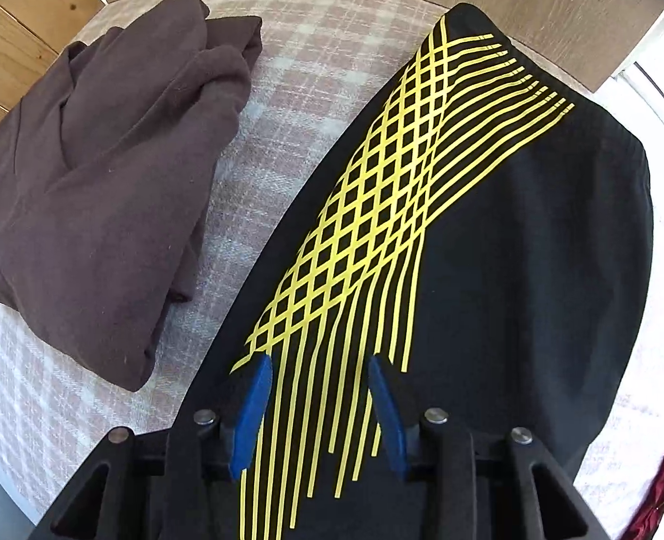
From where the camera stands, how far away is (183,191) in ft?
0.373

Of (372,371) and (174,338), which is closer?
(372,371)

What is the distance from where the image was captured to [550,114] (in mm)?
137

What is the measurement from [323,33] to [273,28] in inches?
1.43

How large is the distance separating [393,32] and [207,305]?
210 millimetres

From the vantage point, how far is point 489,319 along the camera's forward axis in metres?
0.124

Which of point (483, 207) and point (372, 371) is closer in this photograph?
point (372, 371)

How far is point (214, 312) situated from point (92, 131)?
115 mm

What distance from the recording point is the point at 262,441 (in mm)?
121

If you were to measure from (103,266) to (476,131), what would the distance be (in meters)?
0.192

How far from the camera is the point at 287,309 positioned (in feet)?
0.402

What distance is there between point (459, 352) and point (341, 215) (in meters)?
0.080

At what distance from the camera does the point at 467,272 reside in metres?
0.128

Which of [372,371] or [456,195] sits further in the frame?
[456,195]

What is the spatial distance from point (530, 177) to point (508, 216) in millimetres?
31

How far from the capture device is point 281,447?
0.396 feet

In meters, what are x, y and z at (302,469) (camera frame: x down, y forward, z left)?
(0.095, 0.119, 0.013)

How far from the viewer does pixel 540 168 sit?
0.131 m

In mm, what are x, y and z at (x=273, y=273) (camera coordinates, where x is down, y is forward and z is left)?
(1, 126, 25)

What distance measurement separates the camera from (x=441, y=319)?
12.5 cm

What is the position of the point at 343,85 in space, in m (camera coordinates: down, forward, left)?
(-0.107, 0.150, -0.008)
